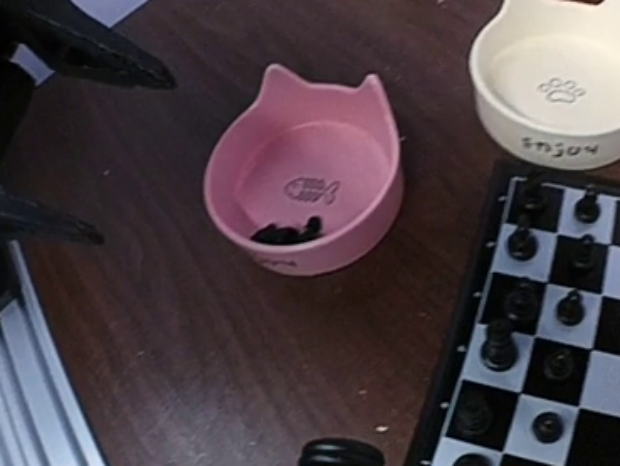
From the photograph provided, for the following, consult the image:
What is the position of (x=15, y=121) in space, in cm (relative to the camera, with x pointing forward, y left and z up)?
(20.6, 11.8, 4.5)

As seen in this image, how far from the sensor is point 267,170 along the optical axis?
1.296ft

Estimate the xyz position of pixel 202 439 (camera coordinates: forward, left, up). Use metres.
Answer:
(0.322, 0.065, -0.123)

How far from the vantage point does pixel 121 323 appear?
0.381 metres

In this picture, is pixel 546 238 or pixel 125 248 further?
pixel 125 248

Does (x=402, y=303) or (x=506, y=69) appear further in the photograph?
(x=506, y=69)

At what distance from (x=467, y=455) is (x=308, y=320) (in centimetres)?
12.8

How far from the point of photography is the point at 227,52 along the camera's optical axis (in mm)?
493

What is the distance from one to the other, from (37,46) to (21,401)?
29.3cm

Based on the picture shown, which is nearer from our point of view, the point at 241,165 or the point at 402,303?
the point at 402,303

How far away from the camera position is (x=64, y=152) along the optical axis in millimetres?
496

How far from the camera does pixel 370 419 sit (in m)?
0.301

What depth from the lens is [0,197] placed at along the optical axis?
148 mm

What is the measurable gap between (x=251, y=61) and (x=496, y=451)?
365 millimetres

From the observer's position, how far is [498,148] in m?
0.362

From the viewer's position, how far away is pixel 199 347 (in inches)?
13.95

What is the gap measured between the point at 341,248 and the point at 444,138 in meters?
0.114

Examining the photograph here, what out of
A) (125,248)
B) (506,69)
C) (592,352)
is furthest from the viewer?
(125,248)

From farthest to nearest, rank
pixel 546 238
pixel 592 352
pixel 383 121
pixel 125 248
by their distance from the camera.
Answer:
pixel 125 248 → pixel 383 121 → pixel 546 238 → pixel 592 352

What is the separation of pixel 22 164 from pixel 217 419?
1.125 ft

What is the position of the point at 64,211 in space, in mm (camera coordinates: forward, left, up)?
(456, 209, 20)

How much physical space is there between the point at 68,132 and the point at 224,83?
0.166 m

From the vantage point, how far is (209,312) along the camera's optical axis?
1.198 feet
